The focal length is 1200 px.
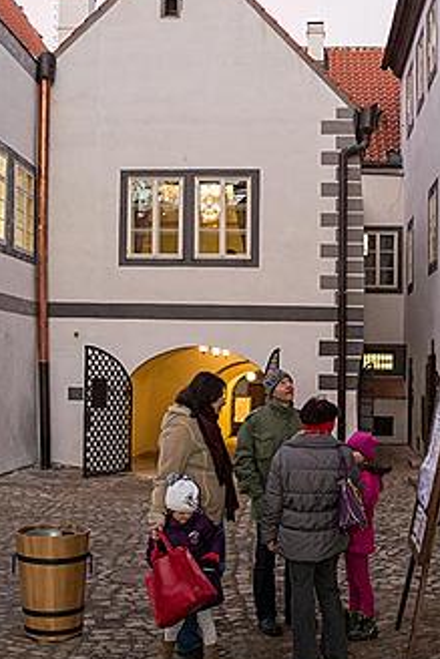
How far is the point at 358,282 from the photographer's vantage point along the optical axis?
1838 centimetres

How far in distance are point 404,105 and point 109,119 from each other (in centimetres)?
1051

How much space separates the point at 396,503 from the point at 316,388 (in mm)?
3937

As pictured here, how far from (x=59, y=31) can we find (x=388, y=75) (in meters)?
12.5

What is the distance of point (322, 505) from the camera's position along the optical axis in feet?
22.7

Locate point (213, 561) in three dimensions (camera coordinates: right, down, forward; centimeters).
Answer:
(-4, 135, 704)

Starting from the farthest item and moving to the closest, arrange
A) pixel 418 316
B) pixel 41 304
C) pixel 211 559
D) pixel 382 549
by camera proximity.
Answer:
1. pixel 418 316
2. pixel 41 304
3. pixel 382 549
4. pixel 211 559

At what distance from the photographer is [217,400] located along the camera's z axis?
7.48 m

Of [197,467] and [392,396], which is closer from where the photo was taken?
[197,467]

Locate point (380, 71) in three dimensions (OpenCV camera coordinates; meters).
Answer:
(4.45, -7.15, 32.93)

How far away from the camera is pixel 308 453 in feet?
22.9

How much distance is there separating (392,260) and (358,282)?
9542 mm

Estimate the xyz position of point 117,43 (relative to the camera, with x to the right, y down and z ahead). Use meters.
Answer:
(-1.62, -4.54, 18.78)

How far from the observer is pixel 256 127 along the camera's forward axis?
60.9ft

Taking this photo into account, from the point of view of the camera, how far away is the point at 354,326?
18.4m

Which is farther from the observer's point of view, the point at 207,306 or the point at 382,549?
the point at 207,306

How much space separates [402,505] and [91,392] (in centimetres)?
565

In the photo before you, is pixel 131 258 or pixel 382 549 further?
pixel 131 258

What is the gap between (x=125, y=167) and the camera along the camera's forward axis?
18684 millimetres

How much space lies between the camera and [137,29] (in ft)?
61.6

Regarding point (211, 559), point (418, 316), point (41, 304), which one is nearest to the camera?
point (211, 559)

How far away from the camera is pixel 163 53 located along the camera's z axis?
18.7 meters

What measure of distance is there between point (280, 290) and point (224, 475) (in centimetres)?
1114
